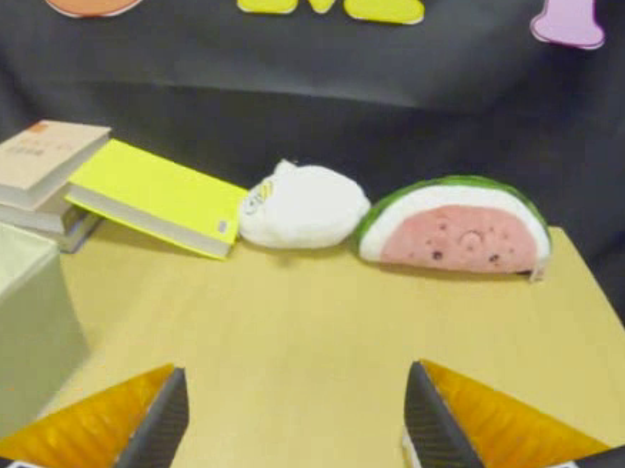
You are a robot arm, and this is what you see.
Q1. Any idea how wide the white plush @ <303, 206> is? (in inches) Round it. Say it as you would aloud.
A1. eight inches

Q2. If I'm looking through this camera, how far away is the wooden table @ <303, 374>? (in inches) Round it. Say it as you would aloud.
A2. eighteen inches

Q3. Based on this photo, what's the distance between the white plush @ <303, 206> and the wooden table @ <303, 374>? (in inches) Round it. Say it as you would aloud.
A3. eleven inches

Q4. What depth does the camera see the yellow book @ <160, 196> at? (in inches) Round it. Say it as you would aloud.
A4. twenty-seven inches

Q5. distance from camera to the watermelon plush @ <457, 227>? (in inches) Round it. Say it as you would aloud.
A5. twenty-five inches

